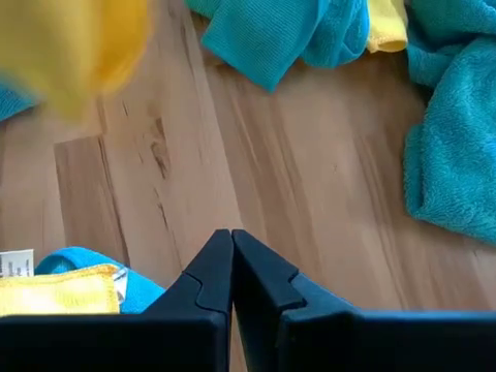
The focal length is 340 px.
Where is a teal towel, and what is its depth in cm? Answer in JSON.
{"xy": [264, 32], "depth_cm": 25.2}
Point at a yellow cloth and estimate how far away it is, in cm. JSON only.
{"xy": [388, 17], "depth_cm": 25.6}
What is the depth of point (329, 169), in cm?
26.7
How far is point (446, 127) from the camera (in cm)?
24.1
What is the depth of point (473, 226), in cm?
23.7
